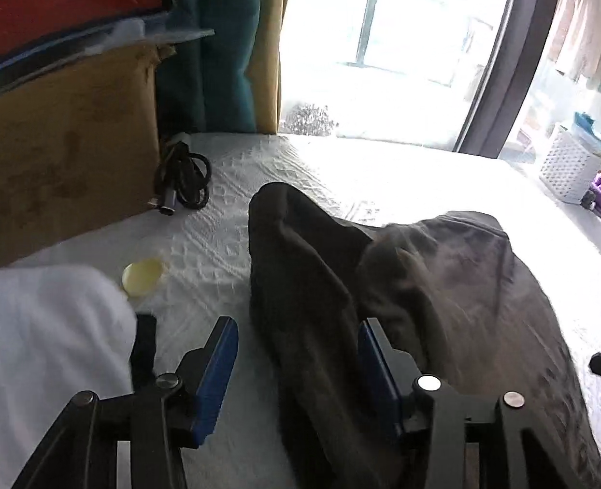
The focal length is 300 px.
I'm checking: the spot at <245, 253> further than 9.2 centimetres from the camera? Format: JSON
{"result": true}
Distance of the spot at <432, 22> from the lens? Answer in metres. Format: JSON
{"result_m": 1.390}
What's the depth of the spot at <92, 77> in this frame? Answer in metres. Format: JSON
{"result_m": 0.127}
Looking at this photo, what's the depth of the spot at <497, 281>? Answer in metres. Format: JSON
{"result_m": 0.195}
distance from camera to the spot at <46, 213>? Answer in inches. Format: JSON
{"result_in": 6.3}
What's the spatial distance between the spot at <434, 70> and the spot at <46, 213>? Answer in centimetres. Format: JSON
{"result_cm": 225.5}
